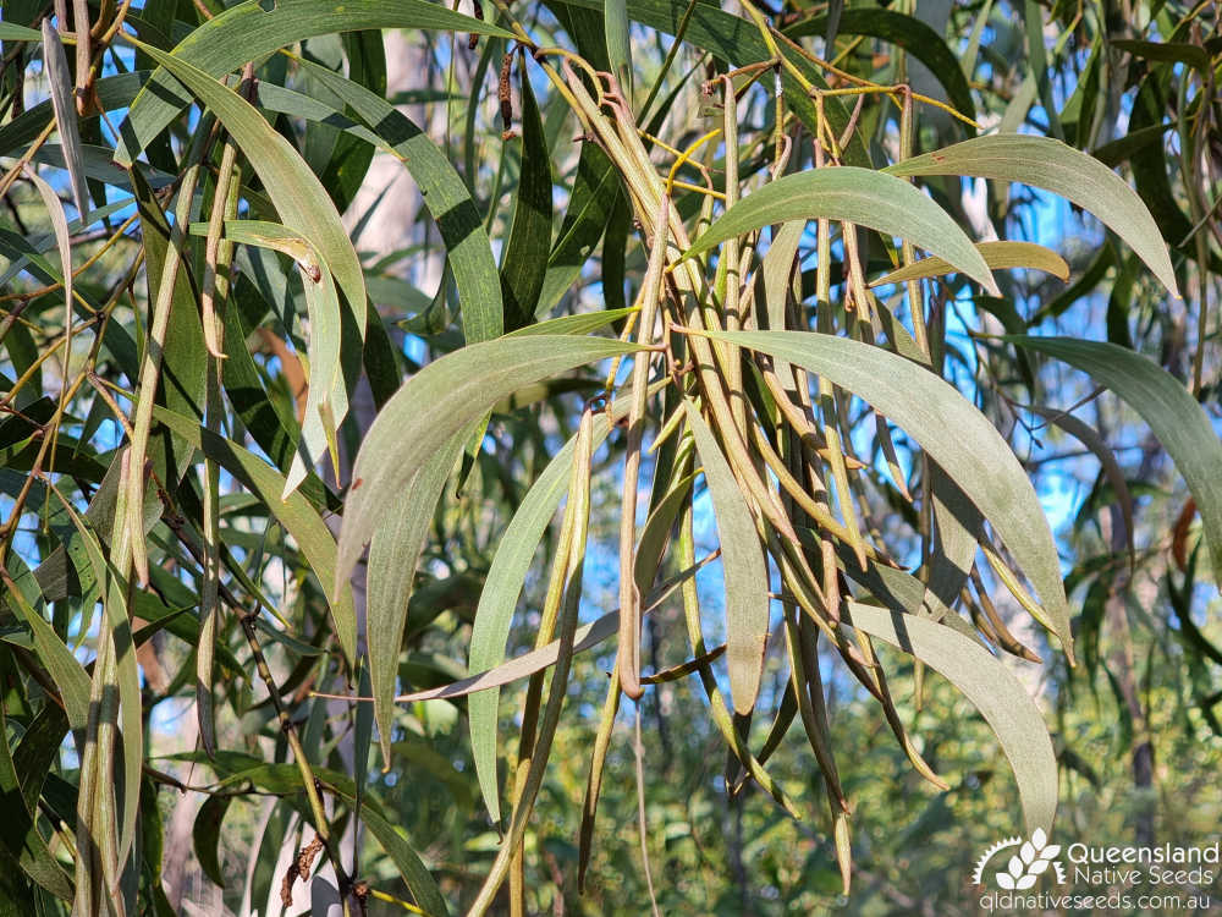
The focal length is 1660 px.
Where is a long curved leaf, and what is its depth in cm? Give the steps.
Location: (941, 441)
Edges: (736, 331), (1071, 635)
Span in pixels = √((1071 - 736)² + (635 - 331)²) = 452 px
Actual span ≈ 14.0 cm
Distance = focal length × actual span / span in pixels = 1660 × 14.0 / 452 = 51.4 cm
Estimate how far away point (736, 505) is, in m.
0.511
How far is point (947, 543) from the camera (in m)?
0.638
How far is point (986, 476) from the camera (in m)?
0.509
